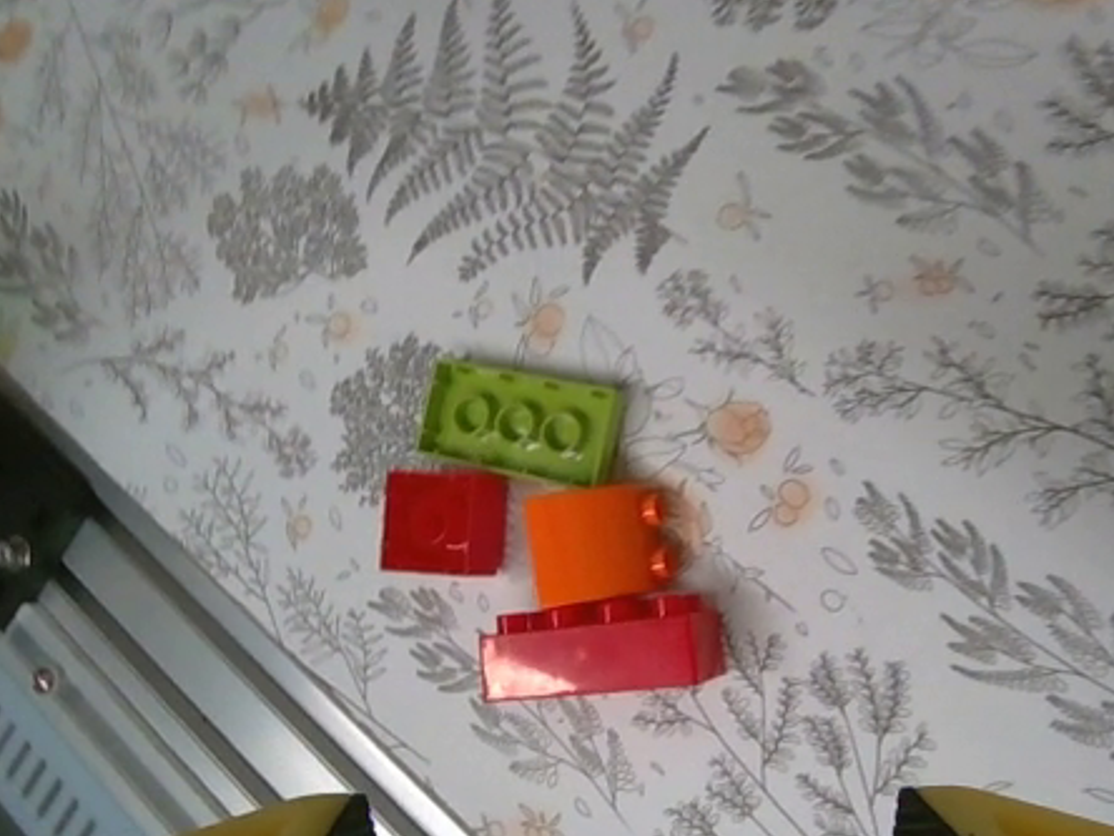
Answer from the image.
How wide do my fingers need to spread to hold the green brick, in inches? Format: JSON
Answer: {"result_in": 1.2}
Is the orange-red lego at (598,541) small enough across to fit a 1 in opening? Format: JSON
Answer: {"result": false}
